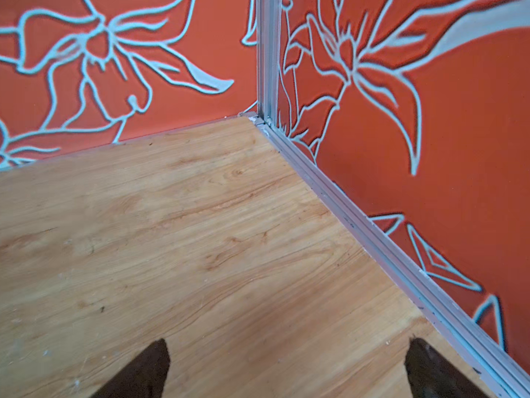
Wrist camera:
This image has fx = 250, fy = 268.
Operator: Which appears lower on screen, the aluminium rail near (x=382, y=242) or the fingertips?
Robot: the fingertips
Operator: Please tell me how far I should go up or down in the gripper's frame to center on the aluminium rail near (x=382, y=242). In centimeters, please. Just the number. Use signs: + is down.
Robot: +12.5
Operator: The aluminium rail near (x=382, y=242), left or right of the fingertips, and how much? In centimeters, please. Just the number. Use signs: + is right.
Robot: +15.1
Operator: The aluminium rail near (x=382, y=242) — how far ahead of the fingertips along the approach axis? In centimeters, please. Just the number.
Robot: 25.8
